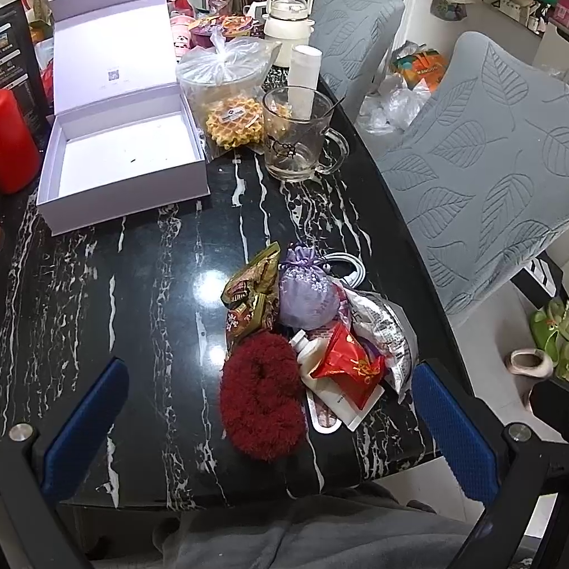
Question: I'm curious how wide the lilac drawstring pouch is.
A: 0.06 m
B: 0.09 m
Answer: A

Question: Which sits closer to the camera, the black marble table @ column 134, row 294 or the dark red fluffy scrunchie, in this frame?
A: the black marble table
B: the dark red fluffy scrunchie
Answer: B

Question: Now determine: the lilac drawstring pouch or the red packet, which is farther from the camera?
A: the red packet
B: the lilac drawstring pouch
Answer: B

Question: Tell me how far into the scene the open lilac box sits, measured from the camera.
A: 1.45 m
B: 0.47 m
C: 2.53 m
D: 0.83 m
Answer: B

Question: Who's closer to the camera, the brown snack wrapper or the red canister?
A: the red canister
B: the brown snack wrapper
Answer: B

